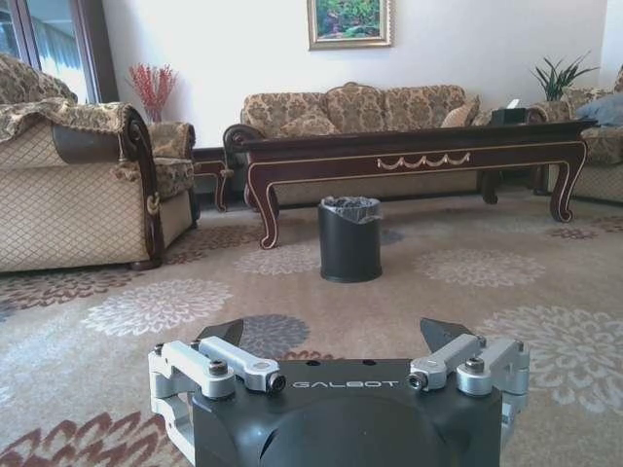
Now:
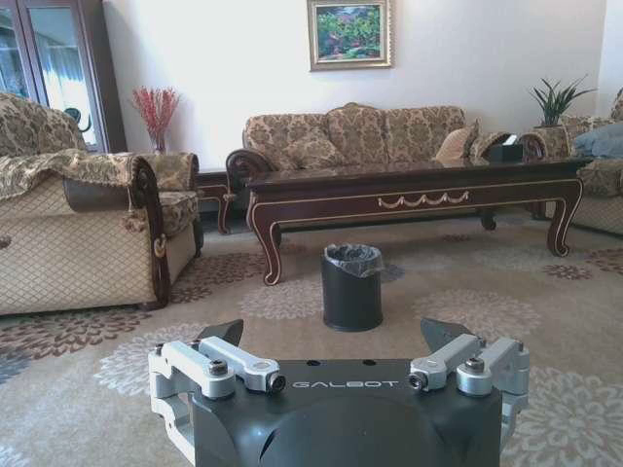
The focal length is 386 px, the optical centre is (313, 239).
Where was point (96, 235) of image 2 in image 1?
[87, 190]
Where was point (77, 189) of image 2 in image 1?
[66, 136]
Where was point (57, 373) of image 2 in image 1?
[44, 319]
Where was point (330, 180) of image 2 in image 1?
[327, 138]
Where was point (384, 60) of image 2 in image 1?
[384, 39]
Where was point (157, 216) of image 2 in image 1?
[150, 171]
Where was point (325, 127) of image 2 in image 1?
[324, 106]
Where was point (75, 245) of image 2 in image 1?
[65, 201]
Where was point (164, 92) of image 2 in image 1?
[161, 71]
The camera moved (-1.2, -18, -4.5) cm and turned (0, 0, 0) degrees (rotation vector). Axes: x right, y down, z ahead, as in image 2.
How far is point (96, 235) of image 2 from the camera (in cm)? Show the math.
In image 1: (87, 190)
Lens distortion: small
With the camera's turn undone = (87, 190) rotated by (0, 0, 0) degrees = (87, 190)
Shift in y = 190 − 235 = -45 px
Pixels from centre = 190 − 239 = -49 px
Depth = (focal length × move down − pixels from centre × move ahead) ÷ shift = (386 × (-18) − (-49) × (-4.5)) ÷ (-45) = (-6948 − 220.5) ÷ (-45) = -7168.5 ÷ (-45) = 159.3 cm
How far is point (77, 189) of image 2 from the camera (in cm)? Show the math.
In image 1: (66, 136)
Lens distortion: small
With the camera's turn undone = (66, 136) rotated by (0, 0, 0) degrees = (66, 136)
Shift in y = 136 − 189 = -53 px
Pixels from centre = 136 − 239 = -103 px
Depth = (focal length × move down − pixels from centre × move ahead) ÷ shift = (386 × (-18) − (-103) × (-4.5)) ÷ (-53) = (-6948 − 463.5) ÷ (-53) = -7411.5 ÷ (-53) = 139.8 cm
